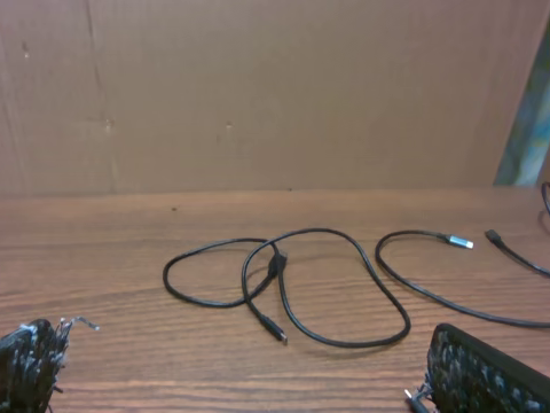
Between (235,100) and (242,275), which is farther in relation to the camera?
(235,100)

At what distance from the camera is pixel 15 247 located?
0.46m

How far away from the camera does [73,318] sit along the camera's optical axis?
0.35m

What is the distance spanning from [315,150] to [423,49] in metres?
0.22

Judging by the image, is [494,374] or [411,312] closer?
[494,374]

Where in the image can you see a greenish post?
[545, 80]

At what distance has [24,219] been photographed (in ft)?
1.70

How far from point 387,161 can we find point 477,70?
0.19 metres

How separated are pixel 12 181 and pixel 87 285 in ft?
1.07

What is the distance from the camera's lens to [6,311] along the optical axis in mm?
352

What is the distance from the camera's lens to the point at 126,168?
59.8cm

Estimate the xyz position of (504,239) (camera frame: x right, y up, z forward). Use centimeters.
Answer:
(30.6, -4.4, 51.6)

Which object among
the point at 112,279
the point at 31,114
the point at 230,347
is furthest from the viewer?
the point at 31,114

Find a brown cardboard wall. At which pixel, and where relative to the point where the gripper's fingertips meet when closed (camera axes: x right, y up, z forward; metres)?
[265, 92], offset (-0.009, 0.210, 0.478)

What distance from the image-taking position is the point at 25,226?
501mm

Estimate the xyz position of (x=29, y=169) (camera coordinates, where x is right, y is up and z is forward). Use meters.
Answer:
(-0.403, 0.061, 0.579)

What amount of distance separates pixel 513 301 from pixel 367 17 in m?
0.41

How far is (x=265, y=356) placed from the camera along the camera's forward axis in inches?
12.59

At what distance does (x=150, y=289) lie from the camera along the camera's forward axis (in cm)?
39.2
